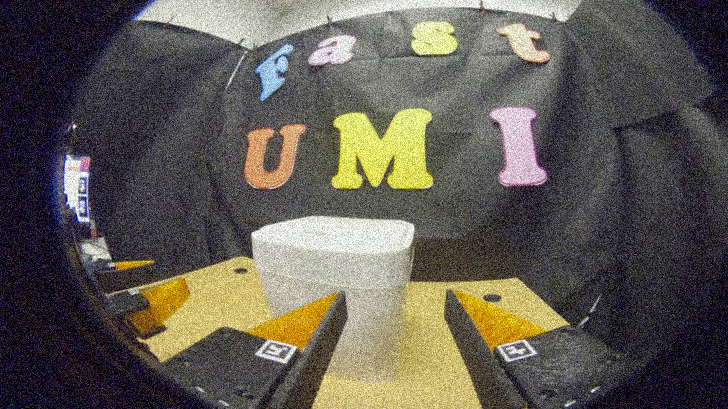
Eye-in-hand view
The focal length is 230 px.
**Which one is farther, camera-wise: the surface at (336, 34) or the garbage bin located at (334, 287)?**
The surface at (336, 34).

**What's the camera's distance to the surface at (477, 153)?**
62.6 centimeters.

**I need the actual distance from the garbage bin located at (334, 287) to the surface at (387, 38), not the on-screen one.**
104.0 centimeters.

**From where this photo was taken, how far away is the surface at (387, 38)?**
72.6 centimeters.

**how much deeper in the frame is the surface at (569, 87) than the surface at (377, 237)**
15.7 centimeters.

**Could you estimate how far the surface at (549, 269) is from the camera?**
55.3 centimeters.

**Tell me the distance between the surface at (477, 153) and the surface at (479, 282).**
48.6 centimeters.

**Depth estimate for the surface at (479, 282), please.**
65.6 centimeters.

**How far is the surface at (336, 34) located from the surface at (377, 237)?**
113.3 centimeters.

